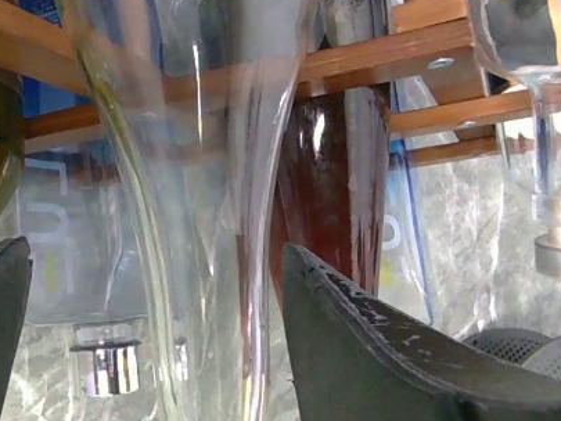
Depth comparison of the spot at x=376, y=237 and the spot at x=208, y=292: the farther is the spot at x=376, y=237.
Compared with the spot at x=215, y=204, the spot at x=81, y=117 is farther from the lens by 2.3 inches.
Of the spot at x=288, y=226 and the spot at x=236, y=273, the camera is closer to the spot at x=236, y=273.
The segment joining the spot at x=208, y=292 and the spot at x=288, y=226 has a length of 3.5 inches.
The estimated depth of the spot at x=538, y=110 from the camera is 10.0 inches.
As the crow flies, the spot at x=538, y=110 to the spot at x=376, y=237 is 3.2 inches.
